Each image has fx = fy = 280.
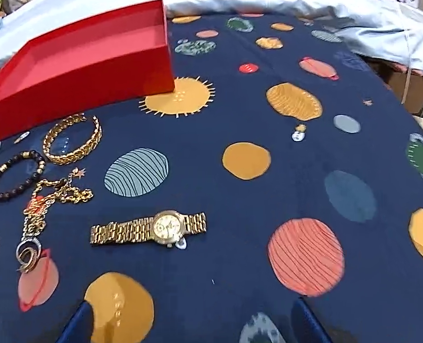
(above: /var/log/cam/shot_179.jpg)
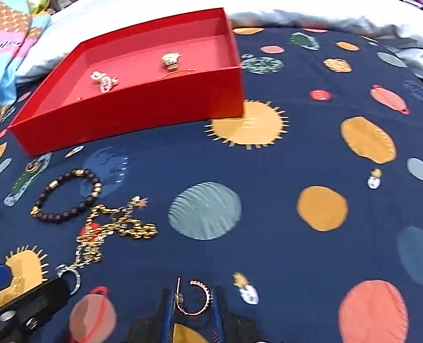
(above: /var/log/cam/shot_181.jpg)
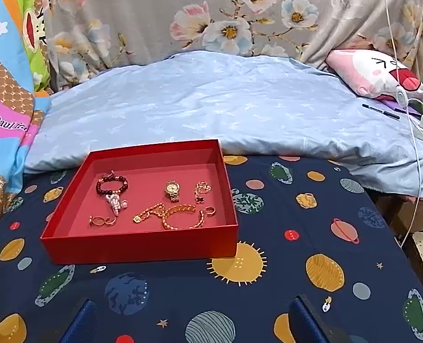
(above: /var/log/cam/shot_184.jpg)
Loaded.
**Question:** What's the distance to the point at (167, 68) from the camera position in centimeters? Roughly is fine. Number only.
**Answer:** 114

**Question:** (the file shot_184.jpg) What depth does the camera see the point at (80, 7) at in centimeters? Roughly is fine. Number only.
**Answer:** 99

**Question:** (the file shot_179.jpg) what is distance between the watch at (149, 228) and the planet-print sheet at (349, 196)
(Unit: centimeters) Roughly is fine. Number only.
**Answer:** 14

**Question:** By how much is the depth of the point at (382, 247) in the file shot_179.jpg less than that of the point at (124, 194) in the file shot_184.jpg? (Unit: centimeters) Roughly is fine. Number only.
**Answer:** 30

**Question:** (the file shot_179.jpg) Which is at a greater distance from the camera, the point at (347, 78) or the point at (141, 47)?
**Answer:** point at (141, 47)

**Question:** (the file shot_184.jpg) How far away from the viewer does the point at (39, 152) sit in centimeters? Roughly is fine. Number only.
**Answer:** 55

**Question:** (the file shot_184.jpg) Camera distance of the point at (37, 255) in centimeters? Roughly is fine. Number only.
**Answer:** 33

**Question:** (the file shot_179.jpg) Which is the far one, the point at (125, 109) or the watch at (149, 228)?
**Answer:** point at (125, 109)

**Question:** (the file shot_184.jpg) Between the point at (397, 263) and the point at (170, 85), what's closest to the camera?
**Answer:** point at (397, 263)

